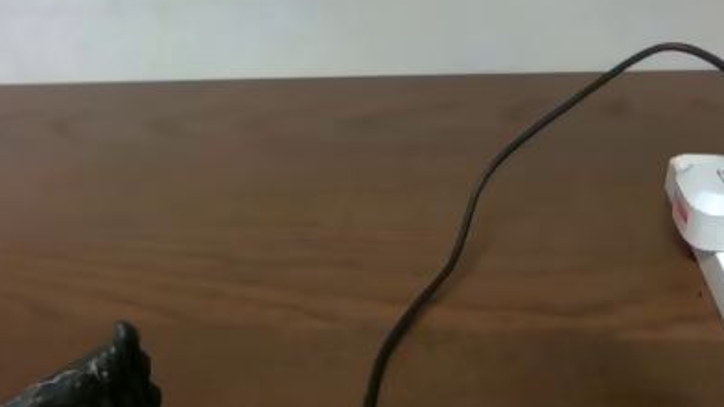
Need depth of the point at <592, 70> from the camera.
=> Approximately 57.5 centimeters.
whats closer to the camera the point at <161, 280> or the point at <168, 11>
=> That's the point at <161, 280>.
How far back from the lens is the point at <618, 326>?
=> Its depth is about 30.9 centimeters.
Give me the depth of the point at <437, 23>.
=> The point at <437, 23> sits about 58.4 centimeters away.
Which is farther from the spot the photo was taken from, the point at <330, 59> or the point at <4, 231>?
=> The point at <330, 59> is further.
